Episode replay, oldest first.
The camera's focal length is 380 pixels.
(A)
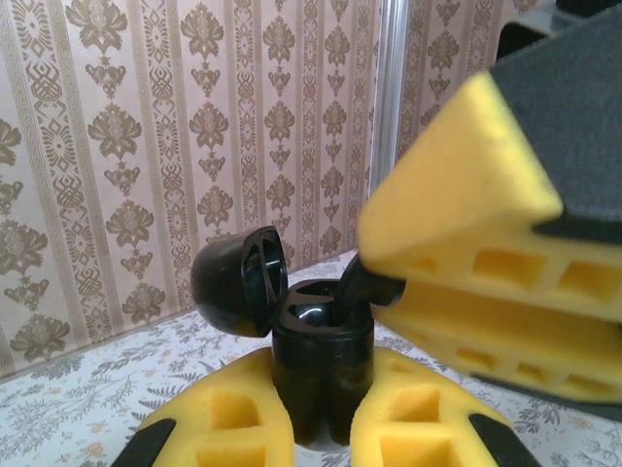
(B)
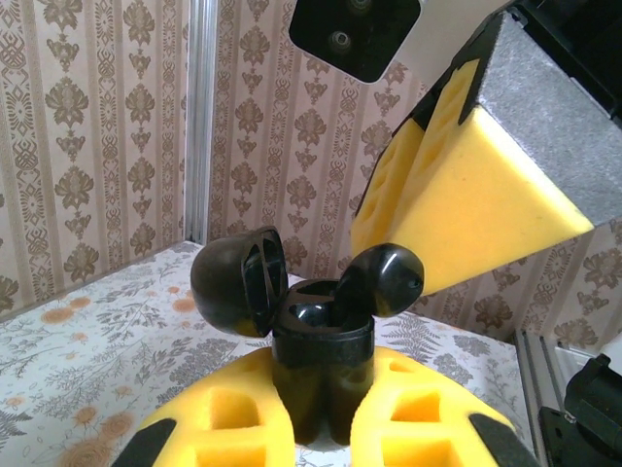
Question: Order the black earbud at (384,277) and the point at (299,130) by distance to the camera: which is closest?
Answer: the black earbud at (384,277)

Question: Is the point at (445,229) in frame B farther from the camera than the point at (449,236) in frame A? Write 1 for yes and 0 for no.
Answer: 1

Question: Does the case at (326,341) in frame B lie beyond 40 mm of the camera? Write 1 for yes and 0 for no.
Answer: 1

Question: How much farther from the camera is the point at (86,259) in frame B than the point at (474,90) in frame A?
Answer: 611 mm

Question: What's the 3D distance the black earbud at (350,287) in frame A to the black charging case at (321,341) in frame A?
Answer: 14 mm

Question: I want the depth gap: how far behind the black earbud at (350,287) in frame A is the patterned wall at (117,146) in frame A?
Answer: 451 mm

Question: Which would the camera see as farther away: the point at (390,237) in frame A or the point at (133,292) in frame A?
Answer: the point at (133,292) in frame A

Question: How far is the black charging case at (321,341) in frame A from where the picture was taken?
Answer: 66 mm

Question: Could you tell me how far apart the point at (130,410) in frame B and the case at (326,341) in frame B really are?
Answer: 453 mm

